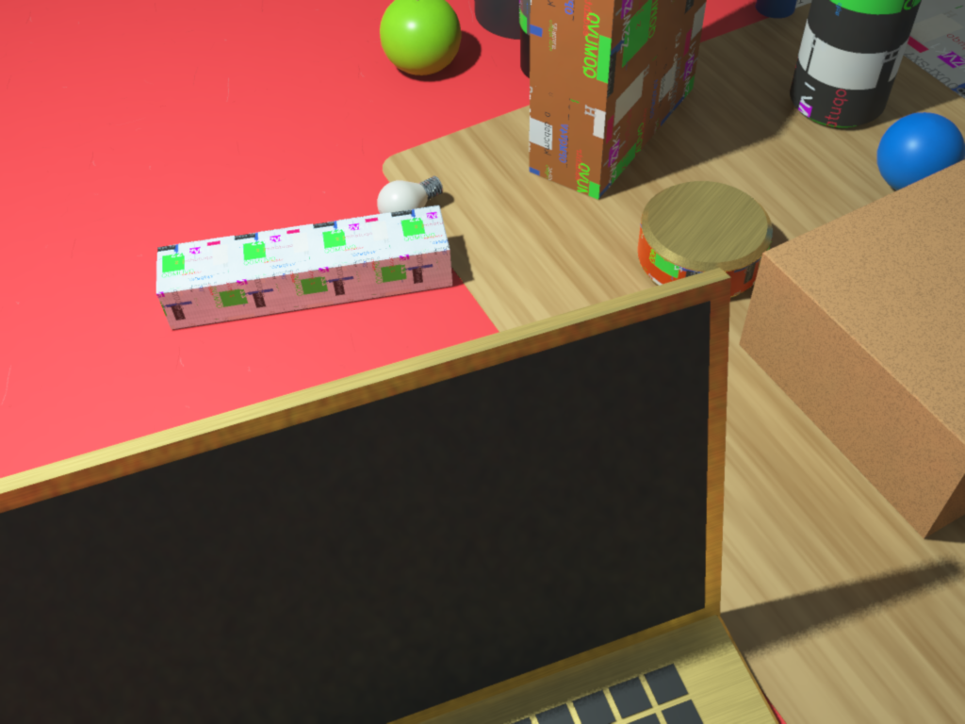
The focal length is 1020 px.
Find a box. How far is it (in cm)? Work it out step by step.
Position in the image: (302, 267)
Edges: (157, 289), (447, 245)
Apparent size = sqrt((447 - 157)^2 + (289 - 245)^2) = 293 px
Physical size ≈ 18.5 cm
Depth = focal length * physical size / apparent size = 1020 * 18.5 / 293 = 64.4 cm
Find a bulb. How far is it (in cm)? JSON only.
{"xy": [407, 195], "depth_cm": 69.7}
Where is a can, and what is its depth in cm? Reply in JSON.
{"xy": [703, 234], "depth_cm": 65.6}
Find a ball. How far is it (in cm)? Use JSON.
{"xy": [918, 148], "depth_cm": 68.3}
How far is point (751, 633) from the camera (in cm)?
52.3
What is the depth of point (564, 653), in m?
0.493
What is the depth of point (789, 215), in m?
0.715
